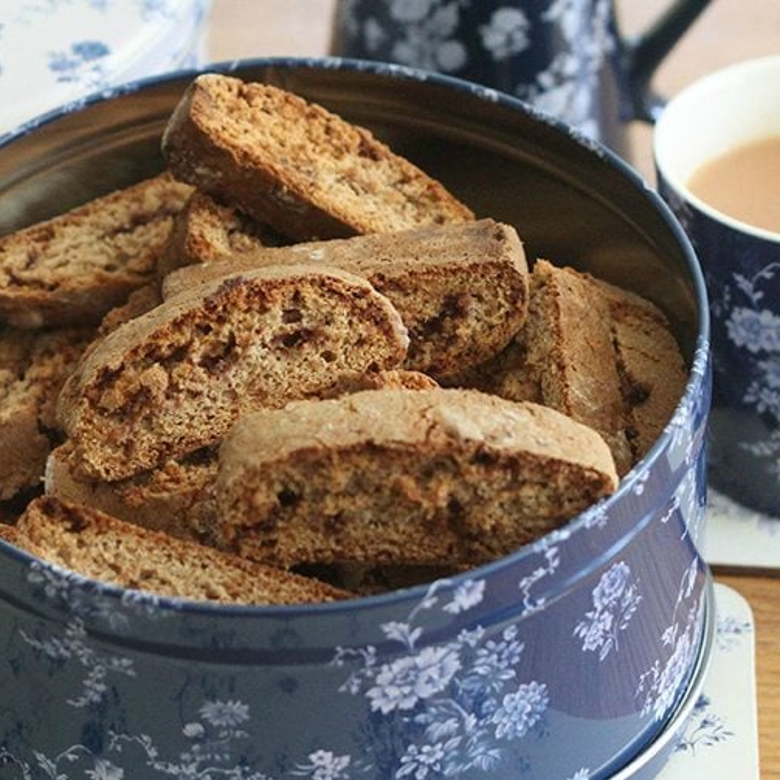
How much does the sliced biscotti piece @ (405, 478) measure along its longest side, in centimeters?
Approximately 9cm
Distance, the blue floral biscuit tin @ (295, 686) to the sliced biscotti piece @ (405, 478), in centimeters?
Approximately 5cm
